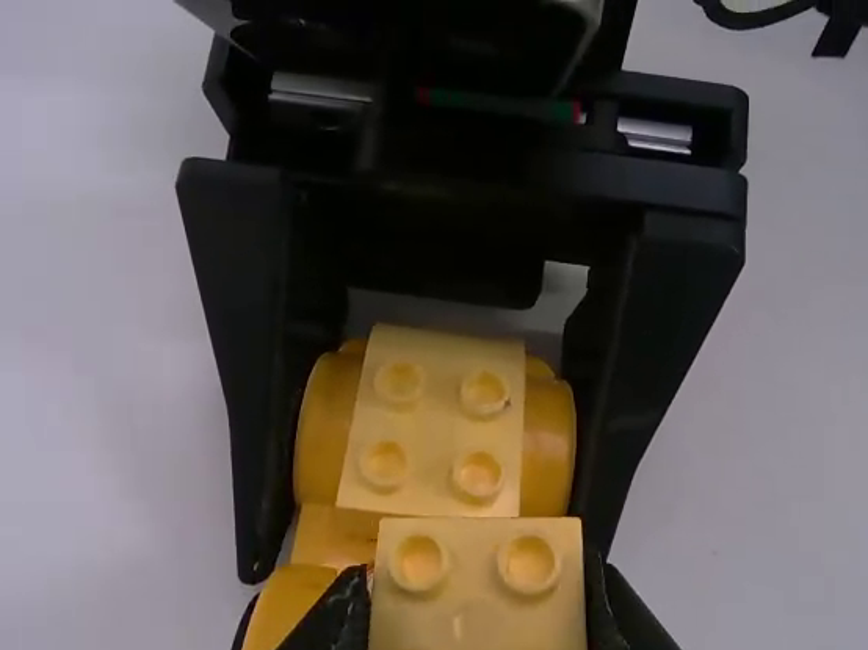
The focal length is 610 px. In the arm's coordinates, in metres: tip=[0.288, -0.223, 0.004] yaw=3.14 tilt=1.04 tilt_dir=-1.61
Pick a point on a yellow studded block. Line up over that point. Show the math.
Yellow studded block: at (480, 635)
Spot straight below the gripper: (464, 603)
Offset right in the picture ≈ 0.002 m
Offset up in the picture ≈ -0.005 m
Picture right, in the arm's axes = (cos(yaw), sin(yaw)) = (cos(3.14), sin(3.14)) = (-1.000, 0.002)
Picture up, in the arm's axes = (-sin(yaw), cos(yaw)) = (-0.002, -1.000)
Move = offset right × picture right + offset up × picture up = 0.002 × (-1.000, 0.002) + (-0.005) × (-0.002, -1.000) = (-0.002, 0.005) m
Target = tip + move = (0.288, -0.223) + (-0.002, 0.005) = (0.286, -0.218) m
Length of the move = √((-0.002)² + 0.005²) = 0.005 m
Lined up to begin with (within 0.02 m)? 0.005 < 0.02, so yes
